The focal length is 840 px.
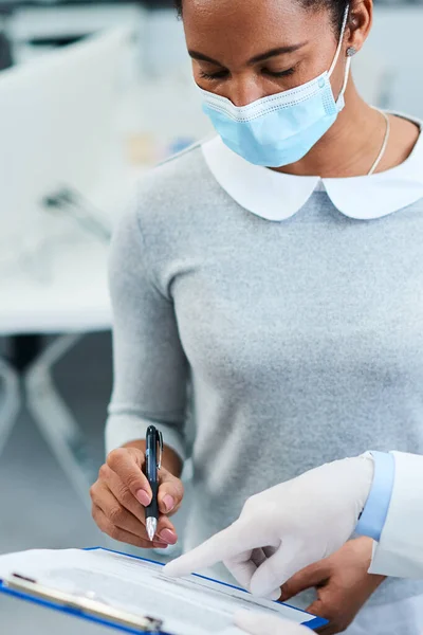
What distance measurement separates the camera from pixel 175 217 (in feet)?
3.05

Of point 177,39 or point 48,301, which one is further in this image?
point 177,39

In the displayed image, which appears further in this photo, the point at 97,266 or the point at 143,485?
the point at 97,266

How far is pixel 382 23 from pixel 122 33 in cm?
246

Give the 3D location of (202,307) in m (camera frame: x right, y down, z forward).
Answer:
(-0.01, -0.01, 0.90)

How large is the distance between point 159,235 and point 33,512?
1.60 metres

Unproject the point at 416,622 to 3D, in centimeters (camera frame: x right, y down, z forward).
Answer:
(22, 32, 89)

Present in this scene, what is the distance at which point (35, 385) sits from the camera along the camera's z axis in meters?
2.27

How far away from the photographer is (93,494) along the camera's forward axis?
2.90 feet

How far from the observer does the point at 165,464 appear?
0.97 m

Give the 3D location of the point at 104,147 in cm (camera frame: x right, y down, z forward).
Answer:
(-29, -46, 230)

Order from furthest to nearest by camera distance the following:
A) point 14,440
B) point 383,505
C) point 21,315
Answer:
point 14,440 → point 21,315 → point 383,505

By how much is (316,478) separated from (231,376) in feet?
0.62

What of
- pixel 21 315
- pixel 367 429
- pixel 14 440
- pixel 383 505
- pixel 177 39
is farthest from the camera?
pixel 177 39

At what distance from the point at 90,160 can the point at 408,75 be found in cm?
282

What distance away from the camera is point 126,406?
3.29 feet

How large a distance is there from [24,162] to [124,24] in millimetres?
3057

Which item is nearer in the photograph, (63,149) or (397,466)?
(397,466)

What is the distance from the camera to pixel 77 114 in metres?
2.02

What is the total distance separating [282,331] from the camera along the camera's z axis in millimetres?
864

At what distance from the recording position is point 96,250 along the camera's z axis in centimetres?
205

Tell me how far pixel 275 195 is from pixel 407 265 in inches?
6.2

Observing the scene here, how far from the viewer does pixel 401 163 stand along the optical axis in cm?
90
